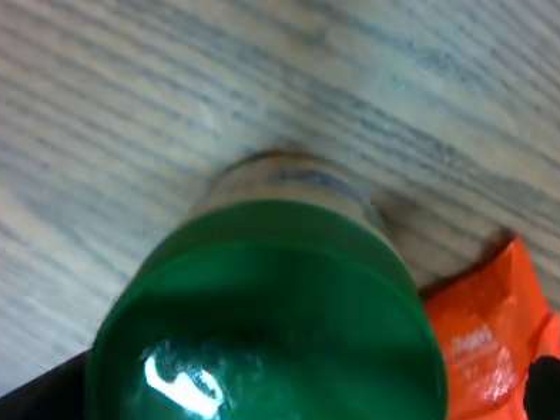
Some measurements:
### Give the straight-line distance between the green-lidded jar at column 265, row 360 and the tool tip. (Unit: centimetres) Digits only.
2.2

